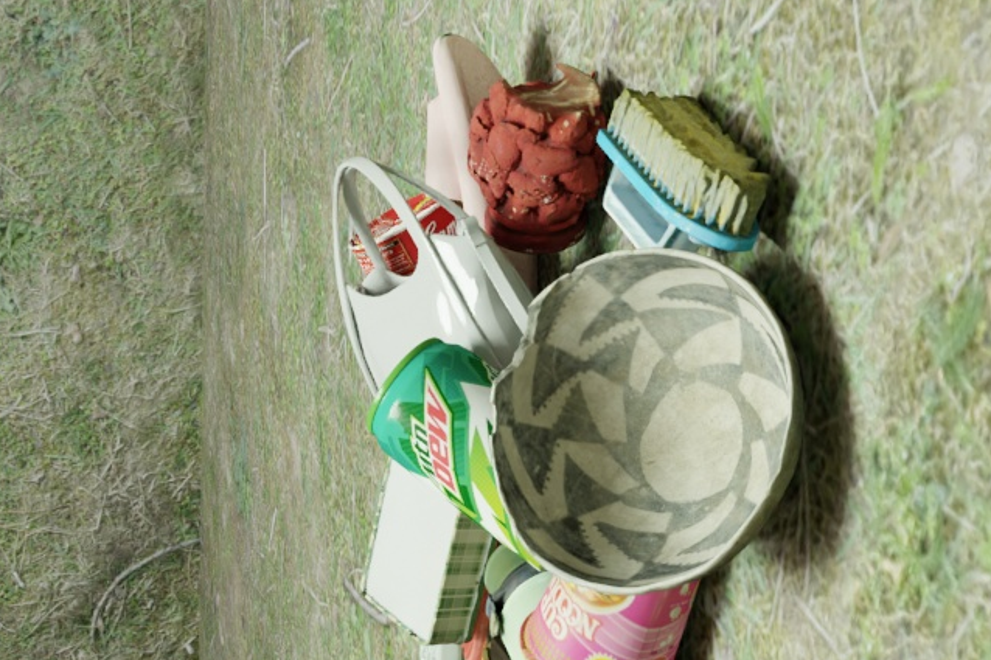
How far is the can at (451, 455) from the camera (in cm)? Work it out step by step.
Opposite edges: (367, 424), (526, 546)
Real size parallel to the image plane ≈ 12.2 cm
Size in pixels = √((526 − 367)² + (546 − 424)²) = 200 px
Focal length ≈ 1430 px
Depth = focal length × real size / size in pixels = 1430 × 12.2 / 200 = 87.2 cm
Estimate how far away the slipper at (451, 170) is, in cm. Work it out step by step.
Opposite edges: (475, 43), (520, 277)
Real size parallel to the image plane ≈ 17.2 cm
Size in pixels = √((520 − 475)² + (277 − 43)²) = 238 px
Depth = focal length × real size / size in pixels = 1430 × 17.2 / 238 = 103.3 cm
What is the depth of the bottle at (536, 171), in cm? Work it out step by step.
Opposite edges: (558, 64), (558, 252)
Real size parallel to the image plane ≈ 12.3 cm
Size in pixels = 252 − 64 = 188 px
Depth = focal length × real size / size in pixels = 1430 × 12.3 / 188 = 93.6 cm
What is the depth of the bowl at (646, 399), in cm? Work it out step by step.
Opposite edges: (646, 248), (646, 592)
Real size parallel to the image plane ≈ 17.9 cm
Size in pixels = 592 − 248 = 344 px
Depth = focal length × real size / size in pixels = 1430 × 17.9 / 344 = 74.4 cm
